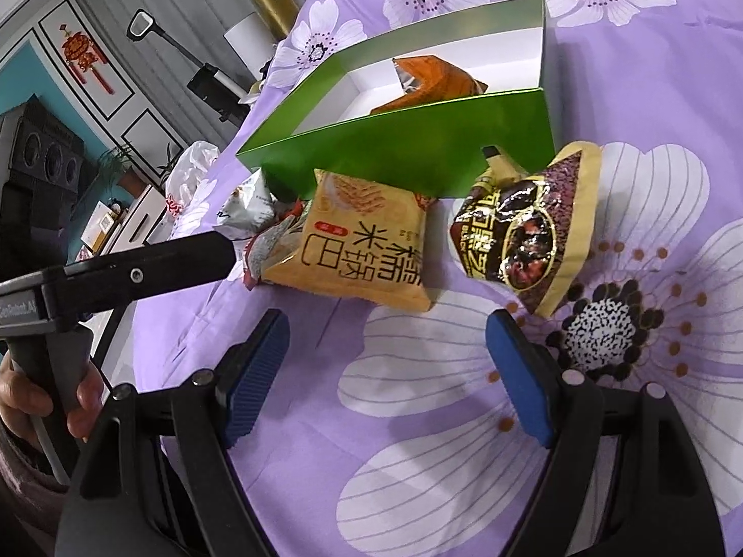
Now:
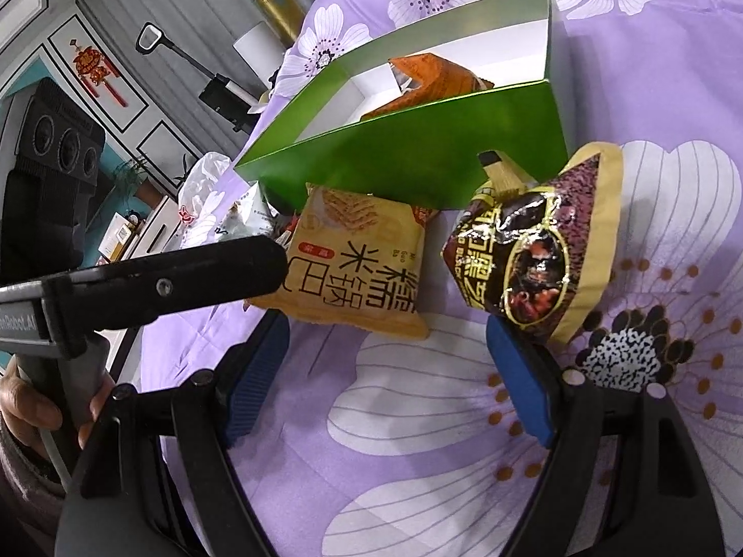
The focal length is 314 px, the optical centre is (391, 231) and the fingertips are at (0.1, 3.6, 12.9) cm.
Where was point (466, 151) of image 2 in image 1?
[465, 146]
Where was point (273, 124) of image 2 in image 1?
[273, 115]
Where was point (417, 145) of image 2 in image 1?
[421, 139]
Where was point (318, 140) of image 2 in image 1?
[324, 131]
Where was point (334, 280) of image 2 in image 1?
[349, 255]
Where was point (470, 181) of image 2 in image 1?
[468, 172]
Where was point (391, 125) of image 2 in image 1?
[397, 120]
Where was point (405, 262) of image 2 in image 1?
[411, 241]
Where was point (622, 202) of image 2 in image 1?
[600, 193]
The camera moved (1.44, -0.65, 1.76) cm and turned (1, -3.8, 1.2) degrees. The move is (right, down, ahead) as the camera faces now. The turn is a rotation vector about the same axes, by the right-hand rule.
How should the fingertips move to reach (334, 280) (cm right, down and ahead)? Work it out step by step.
In image 1: (349, 255)
Lens distortion: small
Without the rotation = (349, 255) rotated by (-1, 3.8, -1.2) degrees = (371, 261)
Disparity in x = 371 - 334 = 37 px
Pixels from centre = 371 - 391 = -20 px
Depth = (focal length × move right - pixels from centre × move ahead) / disparity = (314 × 1.44 - (-20) × 1.76) / 37 = (452.16 - (-35.2)) / 37 = 487.36 / 37 = 13.2 cm
Right of the camera = (x - centre x) × depth / focal length = (334 - 391) × 13.2 / 314 = -2.4 cm
Down from the camera = (y - centre y) × depth / focal length = (280 - 231) × 13.2 / 314 = 2.1 cm
From the fingertips = (right, down, depth) - fingertips = (-2.4, 2.1, 13.2) - (0.1, 3.6, 12.9) = (-2.5, -1.5, 0.3) cm
Is that point where the fingertips would close? maybe
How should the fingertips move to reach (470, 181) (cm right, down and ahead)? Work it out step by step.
In image 1: (468, 172)
Lens distortion: small
Without the rotation = (468, 172) rotated by (-1, 3.8, -1.2) degrees = (489, 175)
Disparity in x = 489 - 470 = 19 px
Pixels from centre = 489 - 391 = 98 px
Depth = (focal length × move right - pixels from centre × move ahead) / disparity = (314 × 1.44 - 98 × 1.76) / 19 = (452.16 - 172.48) / 19 = 279.68 / 19 = 14.7 cm
Right of the camera = (x - centre x) × depth / focal length = (470 - 391) × 14.7 / 314 = 3.7 cm
Down from the camera = (y - centre y) × depth / focal length = (181 - 231) × 14.7 / 314 = -2.3 cm
From the fingertips = (right, down, depth) - fingertips = (3.7, -2.3, 14.7) - (0.1, 3.6, 12.9) = (3.6, -5.9, 1.8) cm
Is that point where the fingertips would close? no
